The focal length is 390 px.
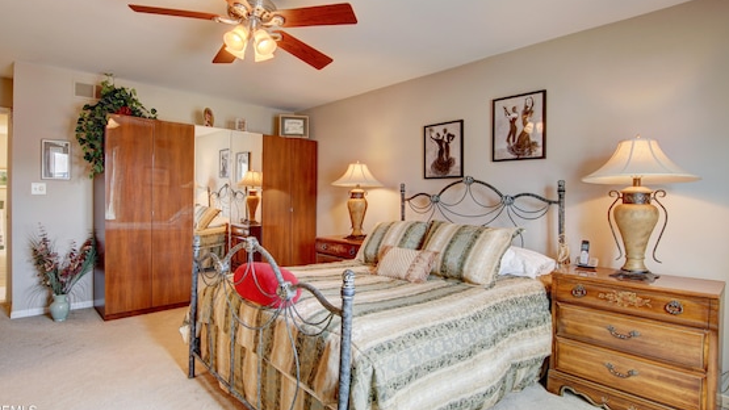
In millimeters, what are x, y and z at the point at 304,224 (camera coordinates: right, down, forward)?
(-765, 236, 4804)

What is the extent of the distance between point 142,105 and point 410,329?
12.3ft

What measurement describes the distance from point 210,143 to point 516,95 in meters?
3.09

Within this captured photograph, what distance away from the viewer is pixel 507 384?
2.21 meters

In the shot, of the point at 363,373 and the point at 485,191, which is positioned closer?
the point at 363,373

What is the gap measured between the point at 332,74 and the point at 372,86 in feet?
1.84

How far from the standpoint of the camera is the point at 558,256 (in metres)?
2.74

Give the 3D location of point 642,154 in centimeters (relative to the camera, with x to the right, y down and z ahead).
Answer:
(154, -28, 222)

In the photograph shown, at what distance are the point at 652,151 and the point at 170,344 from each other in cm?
351

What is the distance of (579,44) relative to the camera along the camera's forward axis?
9.11 ft

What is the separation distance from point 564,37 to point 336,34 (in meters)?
1.64

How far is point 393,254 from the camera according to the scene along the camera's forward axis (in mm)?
2717

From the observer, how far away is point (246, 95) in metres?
4.45

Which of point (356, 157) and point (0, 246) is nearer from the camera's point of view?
point (356, 157)

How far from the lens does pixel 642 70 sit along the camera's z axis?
2.53 metres

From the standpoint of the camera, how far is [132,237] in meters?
3.62

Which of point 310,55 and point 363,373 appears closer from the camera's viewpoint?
point 363,373

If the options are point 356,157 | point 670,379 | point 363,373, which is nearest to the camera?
point 363,373

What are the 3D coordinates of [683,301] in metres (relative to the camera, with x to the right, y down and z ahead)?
(1.58, 0.48, 2.01)

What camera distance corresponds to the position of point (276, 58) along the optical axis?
325cm

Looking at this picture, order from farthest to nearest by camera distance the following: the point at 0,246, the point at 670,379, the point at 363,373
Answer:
the point at 0,246 > the point at 670,379 > the point at 363,373

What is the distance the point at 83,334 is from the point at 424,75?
12.4ft

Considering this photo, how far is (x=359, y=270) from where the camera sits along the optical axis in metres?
2.84
